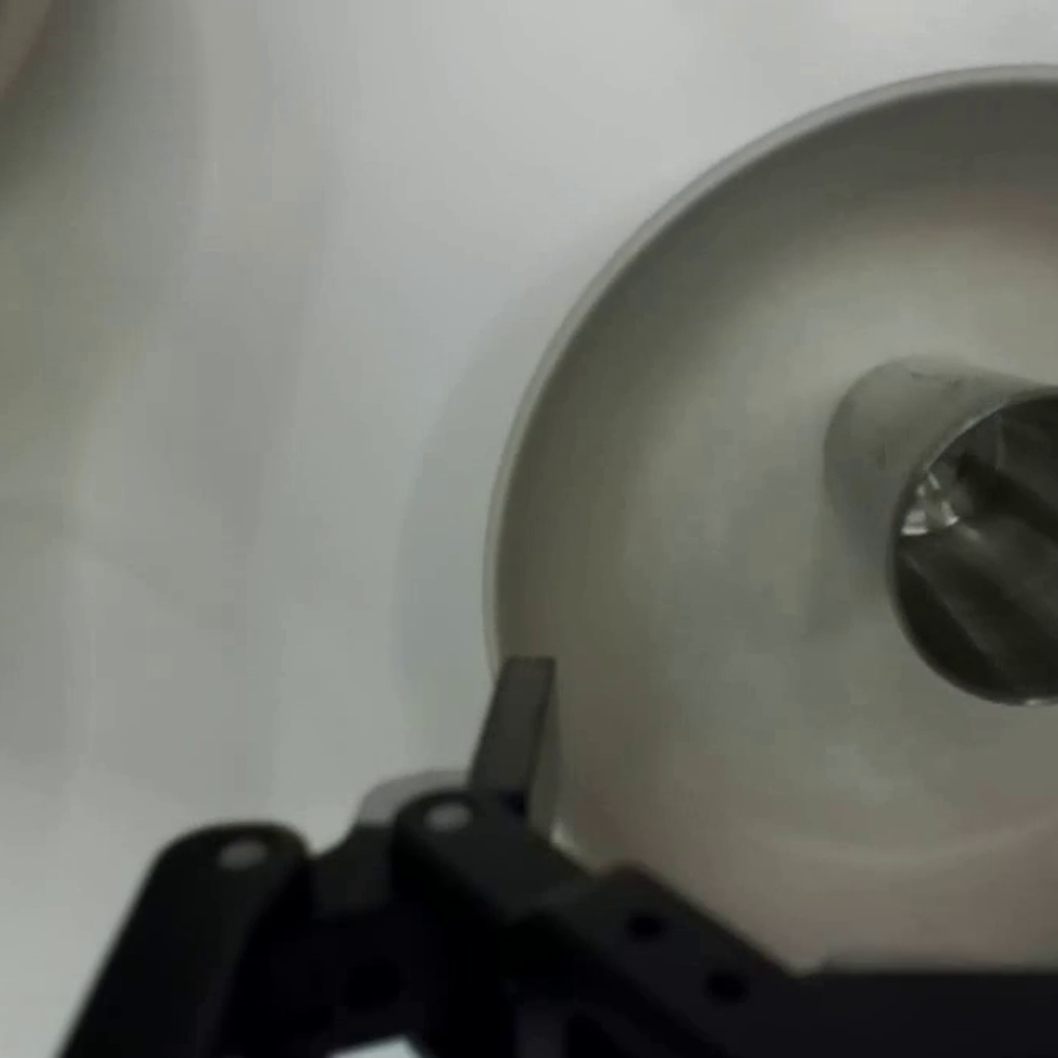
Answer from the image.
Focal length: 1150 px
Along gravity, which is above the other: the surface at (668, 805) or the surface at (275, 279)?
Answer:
surface at (668, 805)
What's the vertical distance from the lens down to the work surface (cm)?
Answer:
27.9
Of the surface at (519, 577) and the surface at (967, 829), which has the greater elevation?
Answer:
surface at (519, 577)
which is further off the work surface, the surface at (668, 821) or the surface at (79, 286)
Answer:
surface at (668, 821)
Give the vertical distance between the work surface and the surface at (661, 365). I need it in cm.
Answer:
1.9
